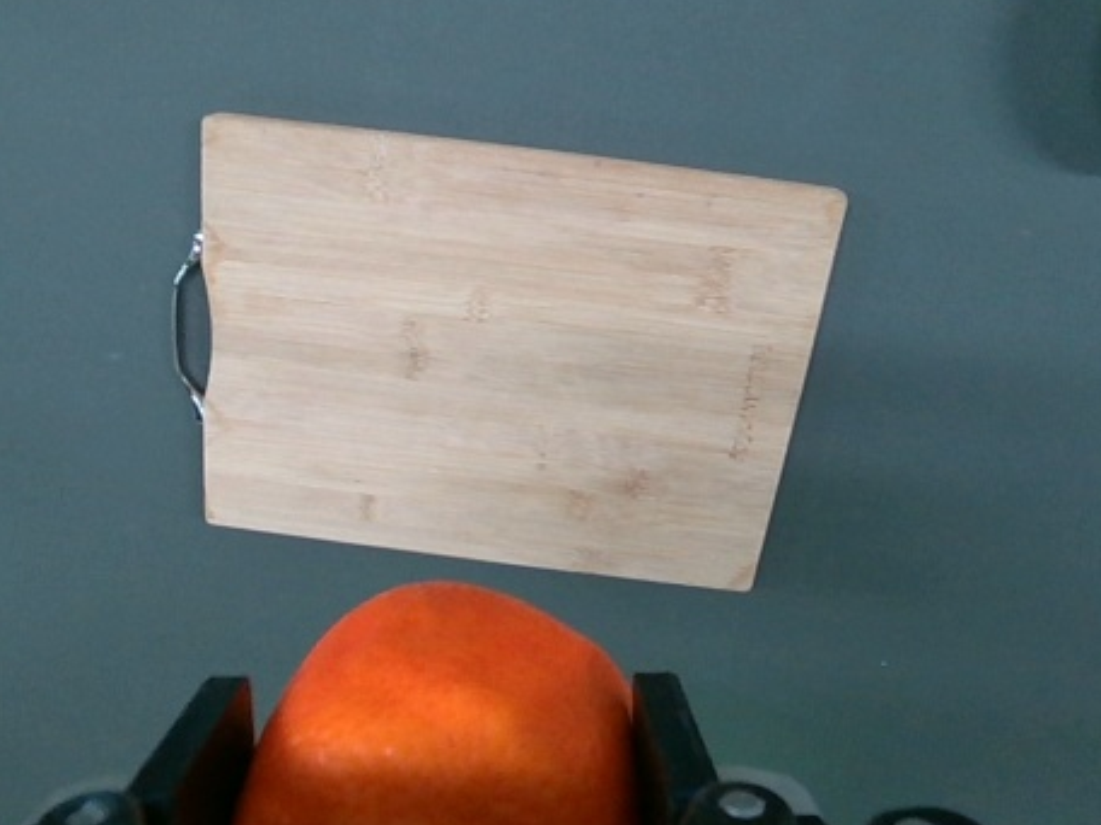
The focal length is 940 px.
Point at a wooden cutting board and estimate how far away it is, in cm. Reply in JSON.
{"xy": [491, 353], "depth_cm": 51.0}
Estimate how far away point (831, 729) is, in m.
0.607
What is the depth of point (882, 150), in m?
0.475
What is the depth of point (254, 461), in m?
0.544
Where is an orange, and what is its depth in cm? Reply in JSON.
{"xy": [438, 811], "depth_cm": 12.6}
